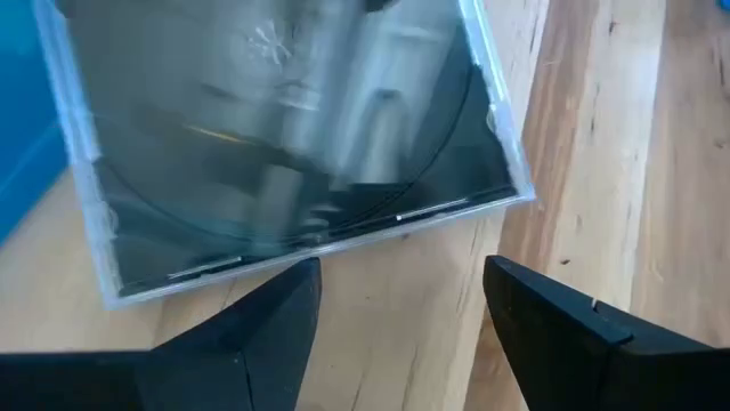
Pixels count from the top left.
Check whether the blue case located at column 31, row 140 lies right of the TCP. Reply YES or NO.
NO.
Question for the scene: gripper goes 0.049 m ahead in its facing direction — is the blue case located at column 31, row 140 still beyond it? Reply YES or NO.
NO.
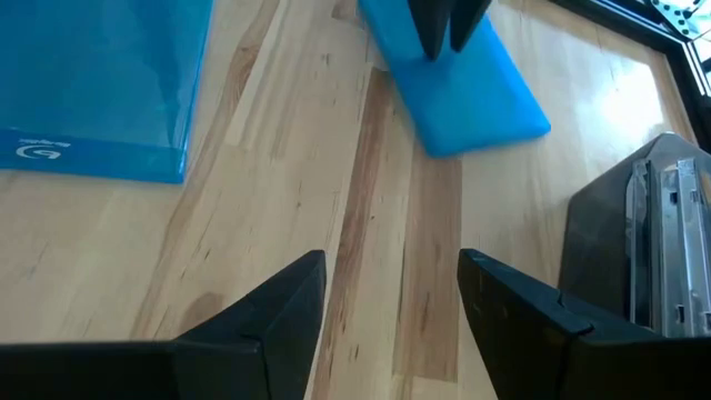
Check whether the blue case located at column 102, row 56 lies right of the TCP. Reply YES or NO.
NO.
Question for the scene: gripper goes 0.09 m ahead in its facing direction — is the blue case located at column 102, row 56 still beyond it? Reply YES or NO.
YES.
